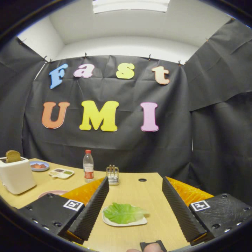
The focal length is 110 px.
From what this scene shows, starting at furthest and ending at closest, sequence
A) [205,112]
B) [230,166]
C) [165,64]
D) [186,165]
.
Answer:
[165,64] > [186,165] > [205,112] > [230,166]

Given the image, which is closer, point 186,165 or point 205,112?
point 205,112

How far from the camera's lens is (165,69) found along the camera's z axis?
108.2 cm

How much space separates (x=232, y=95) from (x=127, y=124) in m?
0.909

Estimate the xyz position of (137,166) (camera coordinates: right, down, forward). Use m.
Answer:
(0.101, 0.433, 0.989)

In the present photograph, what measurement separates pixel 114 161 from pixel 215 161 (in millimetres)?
845

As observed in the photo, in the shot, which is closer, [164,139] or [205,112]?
[205,112]

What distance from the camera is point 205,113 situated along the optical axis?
764mm

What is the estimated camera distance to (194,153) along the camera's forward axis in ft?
2.809

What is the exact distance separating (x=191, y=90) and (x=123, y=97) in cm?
69.4

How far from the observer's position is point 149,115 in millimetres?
1028

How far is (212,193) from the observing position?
1.571 ft

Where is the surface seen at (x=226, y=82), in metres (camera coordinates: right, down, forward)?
(0.693, -0.371, 0.489)

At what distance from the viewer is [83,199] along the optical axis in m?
0.082

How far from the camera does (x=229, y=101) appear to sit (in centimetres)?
49.6

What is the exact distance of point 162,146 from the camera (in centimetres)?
99.7

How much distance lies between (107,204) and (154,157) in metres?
0.724

